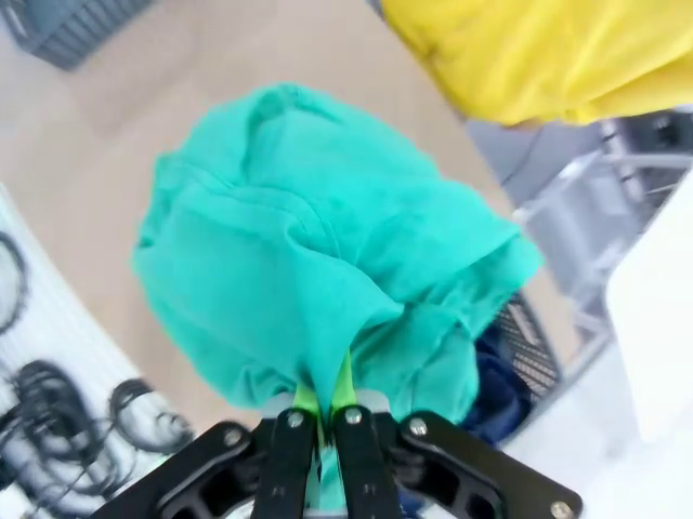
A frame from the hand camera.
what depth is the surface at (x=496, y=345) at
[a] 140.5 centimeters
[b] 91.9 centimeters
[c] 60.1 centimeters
c
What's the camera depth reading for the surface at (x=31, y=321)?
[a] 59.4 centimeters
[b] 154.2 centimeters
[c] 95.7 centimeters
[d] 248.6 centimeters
a
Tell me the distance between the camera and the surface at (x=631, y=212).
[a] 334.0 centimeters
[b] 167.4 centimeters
b
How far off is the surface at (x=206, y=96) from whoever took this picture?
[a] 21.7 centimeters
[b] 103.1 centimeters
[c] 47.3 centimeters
c
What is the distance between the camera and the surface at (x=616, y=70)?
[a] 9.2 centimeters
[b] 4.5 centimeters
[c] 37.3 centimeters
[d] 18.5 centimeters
c
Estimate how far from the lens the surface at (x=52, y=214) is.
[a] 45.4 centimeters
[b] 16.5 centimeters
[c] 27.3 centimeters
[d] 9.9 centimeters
a
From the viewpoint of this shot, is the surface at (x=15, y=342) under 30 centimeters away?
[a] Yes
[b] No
b
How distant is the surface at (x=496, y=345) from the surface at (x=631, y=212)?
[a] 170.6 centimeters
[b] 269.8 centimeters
a
